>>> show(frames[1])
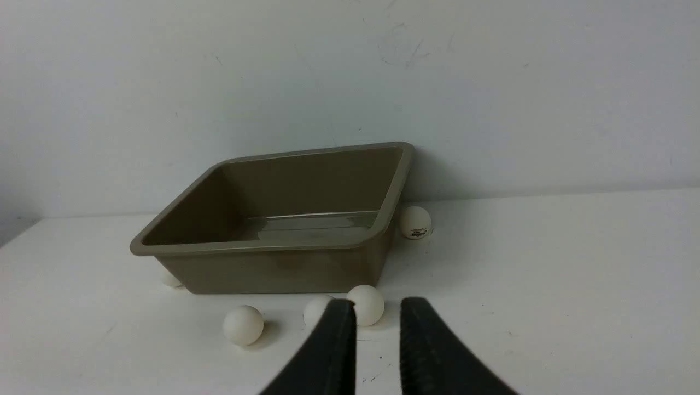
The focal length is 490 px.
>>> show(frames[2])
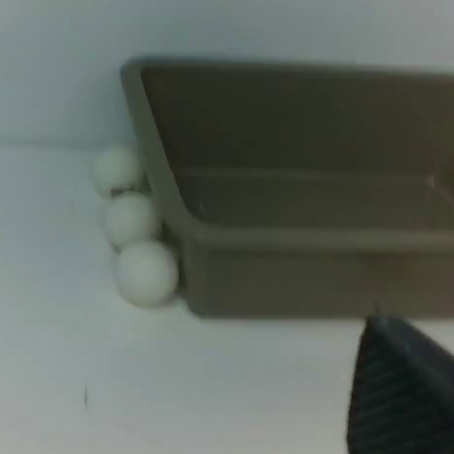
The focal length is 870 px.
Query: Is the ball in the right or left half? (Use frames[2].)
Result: left
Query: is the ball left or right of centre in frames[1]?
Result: left
